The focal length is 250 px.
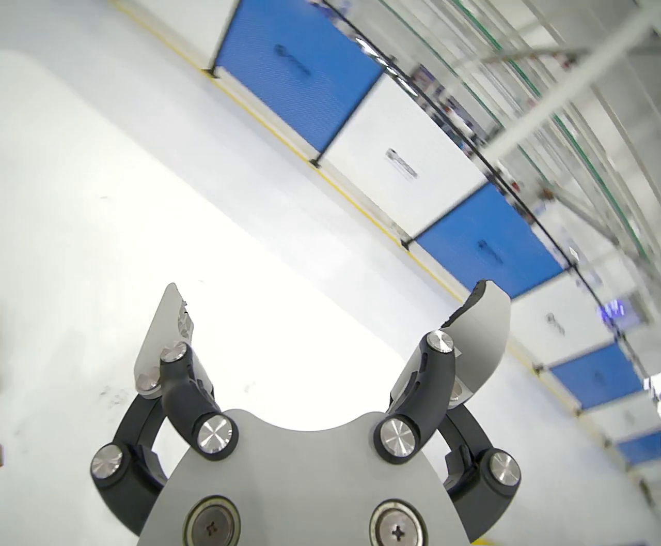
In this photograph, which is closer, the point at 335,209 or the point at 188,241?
the point at 188,241

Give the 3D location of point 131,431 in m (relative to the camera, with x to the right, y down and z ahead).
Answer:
(-0.055, 0.050, 0.078)

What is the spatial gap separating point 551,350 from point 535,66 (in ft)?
13.459

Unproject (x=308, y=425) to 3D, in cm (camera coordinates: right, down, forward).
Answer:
(-0.1, 19.9, 32.4)

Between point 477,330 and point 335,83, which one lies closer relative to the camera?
point 477,330

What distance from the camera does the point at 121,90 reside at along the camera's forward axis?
154.1 cm

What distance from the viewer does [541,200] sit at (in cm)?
409.4

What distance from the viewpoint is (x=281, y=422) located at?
307mm

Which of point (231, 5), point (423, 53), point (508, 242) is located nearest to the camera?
point (231, 5)

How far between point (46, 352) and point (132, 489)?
253 millimetres

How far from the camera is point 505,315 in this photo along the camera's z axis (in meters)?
0.086

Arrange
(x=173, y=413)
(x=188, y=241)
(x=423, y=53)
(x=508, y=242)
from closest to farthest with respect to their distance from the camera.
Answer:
(x=173, y=413) < (x=188, y=241) < (x=508, y=242) < (x=423, y=53)

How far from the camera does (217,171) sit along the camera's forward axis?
163.4 cm

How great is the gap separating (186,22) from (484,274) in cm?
411.3

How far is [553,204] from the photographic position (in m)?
3.967

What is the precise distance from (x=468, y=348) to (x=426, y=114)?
2739 millimetres

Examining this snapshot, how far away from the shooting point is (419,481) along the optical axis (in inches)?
2.05

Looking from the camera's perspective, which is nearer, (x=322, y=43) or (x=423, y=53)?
(x=322, y=43)

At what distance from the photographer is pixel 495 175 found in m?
2.279

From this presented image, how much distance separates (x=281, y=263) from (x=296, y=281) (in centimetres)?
4.3

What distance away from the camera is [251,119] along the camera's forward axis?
2309 millimetres

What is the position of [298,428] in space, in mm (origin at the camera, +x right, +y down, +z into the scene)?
(-13, 197, 314)

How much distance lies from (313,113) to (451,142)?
137.0 cm
